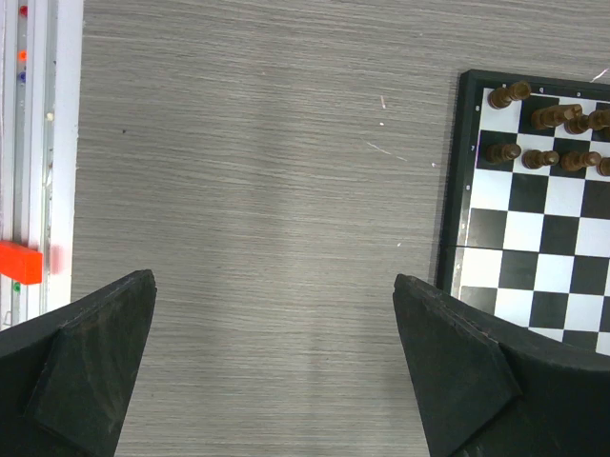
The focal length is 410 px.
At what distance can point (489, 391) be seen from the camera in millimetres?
84

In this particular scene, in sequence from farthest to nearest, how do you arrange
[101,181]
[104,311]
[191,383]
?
[191,383]
[101,181]
[104,311]

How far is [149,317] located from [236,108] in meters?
0.229

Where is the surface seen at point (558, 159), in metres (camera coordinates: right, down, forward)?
(0.191, -0.053, 0.323)

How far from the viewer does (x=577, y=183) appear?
0.353 meters

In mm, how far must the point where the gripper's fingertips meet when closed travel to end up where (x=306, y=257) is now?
199

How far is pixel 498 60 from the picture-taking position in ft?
1.159

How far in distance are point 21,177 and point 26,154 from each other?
21 mm

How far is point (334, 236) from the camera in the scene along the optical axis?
348mm

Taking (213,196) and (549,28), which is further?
(549,28)

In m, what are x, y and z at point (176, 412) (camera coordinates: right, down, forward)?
(-0.110, 0.158, 0.345)

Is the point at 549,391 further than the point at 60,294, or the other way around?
the point at 60,294

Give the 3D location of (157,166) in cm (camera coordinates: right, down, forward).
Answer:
(-11.9, -5.0, 32.6)

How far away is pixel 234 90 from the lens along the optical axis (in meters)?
0.329

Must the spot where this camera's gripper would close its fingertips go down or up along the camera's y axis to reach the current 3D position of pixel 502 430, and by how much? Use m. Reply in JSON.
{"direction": "down", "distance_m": 0.020}

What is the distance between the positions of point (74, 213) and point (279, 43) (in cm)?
21.6

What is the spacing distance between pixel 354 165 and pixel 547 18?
204 millimetres

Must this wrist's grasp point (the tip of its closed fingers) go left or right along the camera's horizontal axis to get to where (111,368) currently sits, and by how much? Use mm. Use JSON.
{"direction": "left", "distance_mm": 40}

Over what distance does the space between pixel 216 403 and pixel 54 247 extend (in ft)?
0.629

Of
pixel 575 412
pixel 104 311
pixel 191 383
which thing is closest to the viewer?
pixel 575 412

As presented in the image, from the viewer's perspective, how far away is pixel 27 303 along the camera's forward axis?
1.113ft

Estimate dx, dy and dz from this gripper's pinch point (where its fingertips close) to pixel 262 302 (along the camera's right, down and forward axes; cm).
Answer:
(-2.4, 4.3, 19.7)

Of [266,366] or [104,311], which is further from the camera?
[266,366]

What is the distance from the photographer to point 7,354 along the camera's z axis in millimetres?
70

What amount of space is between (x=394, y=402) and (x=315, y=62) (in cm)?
29.9

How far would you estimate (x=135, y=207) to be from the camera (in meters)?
0.327

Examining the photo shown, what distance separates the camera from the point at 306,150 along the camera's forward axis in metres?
0.340
